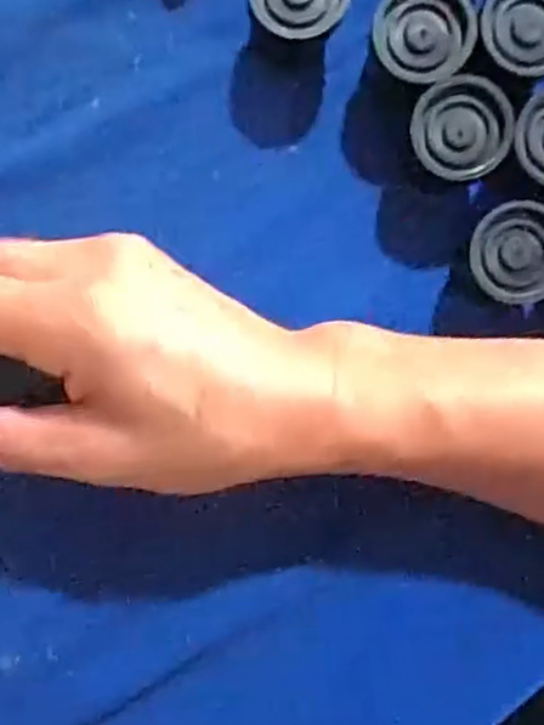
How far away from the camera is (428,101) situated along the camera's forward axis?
0.297m

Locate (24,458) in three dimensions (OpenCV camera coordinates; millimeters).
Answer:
(-80, 31, 244)

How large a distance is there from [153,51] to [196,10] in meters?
0.022

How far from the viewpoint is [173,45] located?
0.318 m

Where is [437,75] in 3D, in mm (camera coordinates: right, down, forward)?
(57, -100, 298)

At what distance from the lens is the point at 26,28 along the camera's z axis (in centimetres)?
31.4

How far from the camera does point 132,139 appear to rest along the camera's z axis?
319mm

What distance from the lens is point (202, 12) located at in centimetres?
31.7

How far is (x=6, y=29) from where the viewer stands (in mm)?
313

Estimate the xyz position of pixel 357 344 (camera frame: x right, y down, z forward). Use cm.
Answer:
(2.9, -0.5, 27.9)

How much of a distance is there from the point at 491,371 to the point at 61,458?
0.146m

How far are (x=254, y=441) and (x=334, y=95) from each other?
0.498 ft

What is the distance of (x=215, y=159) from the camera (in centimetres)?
32.3

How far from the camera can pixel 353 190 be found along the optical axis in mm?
325

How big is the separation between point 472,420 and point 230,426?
80 millimetres

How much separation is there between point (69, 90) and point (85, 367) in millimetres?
143

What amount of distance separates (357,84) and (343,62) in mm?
10

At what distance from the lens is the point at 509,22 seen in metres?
0.297
